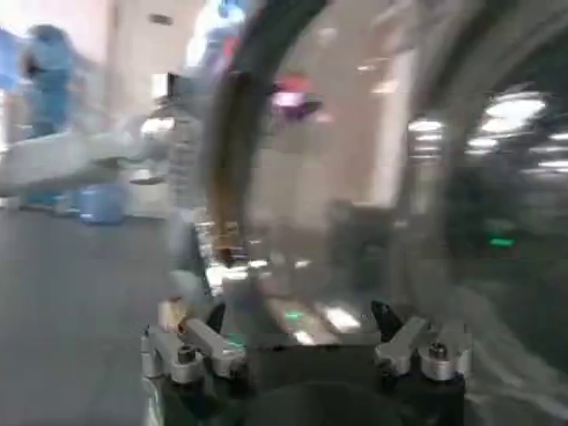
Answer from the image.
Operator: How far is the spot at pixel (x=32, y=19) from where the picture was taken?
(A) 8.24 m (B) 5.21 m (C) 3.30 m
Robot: (C) 3.30 m
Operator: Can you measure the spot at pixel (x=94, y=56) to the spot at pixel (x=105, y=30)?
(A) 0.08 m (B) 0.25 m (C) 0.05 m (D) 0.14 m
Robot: (B) 0.25 m
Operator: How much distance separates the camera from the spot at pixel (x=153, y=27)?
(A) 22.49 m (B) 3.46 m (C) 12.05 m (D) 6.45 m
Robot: (B) 3.46 m
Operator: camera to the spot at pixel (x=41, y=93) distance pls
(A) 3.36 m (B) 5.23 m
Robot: (A) 3.36 m
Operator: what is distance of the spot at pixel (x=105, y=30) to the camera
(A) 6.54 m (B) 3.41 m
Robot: (B) 3.41 m
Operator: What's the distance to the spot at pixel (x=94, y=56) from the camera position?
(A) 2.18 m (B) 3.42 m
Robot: (B) 3.42 m
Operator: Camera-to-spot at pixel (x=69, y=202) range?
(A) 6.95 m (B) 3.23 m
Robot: (B) 3.23 m
